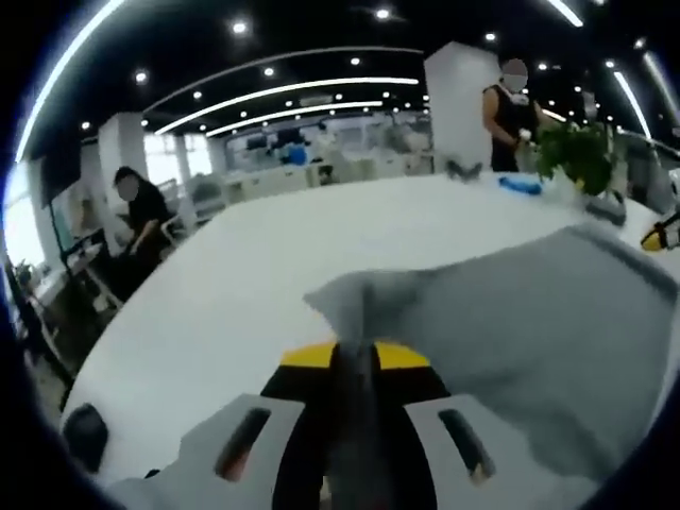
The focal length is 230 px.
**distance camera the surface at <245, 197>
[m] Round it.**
2.26 metres

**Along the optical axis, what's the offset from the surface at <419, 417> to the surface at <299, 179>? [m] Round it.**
2.24 metres

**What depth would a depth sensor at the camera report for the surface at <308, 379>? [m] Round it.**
0.08 metres

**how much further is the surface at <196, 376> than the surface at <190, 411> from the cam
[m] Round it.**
0.04 metres

